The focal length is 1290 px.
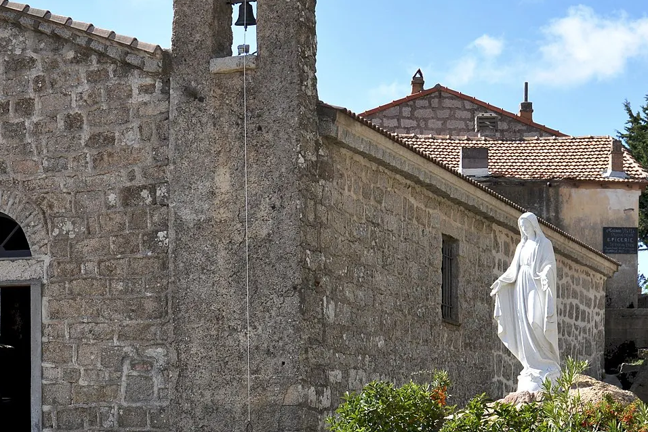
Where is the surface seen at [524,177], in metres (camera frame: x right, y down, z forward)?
(5.03, -0.99, 33.03)

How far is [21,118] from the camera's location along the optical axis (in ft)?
45.4

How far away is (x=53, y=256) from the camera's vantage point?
13.5 m

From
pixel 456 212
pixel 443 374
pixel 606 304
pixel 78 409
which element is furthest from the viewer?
pixel 606 304

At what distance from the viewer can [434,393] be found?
11008mm

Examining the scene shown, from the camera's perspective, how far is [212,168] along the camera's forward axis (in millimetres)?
12914

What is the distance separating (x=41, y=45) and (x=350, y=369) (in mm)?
4849

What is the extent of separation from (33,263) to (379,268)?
3.99 metres

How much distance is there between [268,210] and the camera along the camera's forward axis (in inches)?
500

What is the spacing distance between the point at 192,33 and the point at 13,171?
2.52 metres

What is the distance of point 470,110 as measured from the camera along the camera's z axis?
126 feet

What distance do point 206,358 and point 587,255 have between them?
44.8 ft

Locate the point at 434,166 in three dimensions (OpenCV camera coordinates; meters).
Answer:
(1.40, -0.63, 16.56)

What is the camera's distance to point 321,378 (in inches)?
512

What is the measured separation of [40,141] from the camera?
1372cm

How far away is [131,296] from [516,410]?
4.57 m

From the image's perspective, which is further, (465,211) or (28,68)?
(465,211)

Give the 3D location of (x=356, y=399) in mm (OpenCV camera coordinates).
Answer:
(271, 1547, 10972)

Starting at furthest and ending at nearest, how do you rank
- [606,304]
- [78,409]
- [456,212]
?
1. [606,304]
2. [456,212]
3. [78,409]

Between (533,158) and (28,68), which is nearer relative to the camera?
(28,68)

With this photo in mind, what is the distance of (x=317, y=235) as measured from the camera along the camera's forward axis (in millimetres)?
13051

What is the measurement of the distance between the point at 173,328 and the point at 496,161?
2171 centimetres
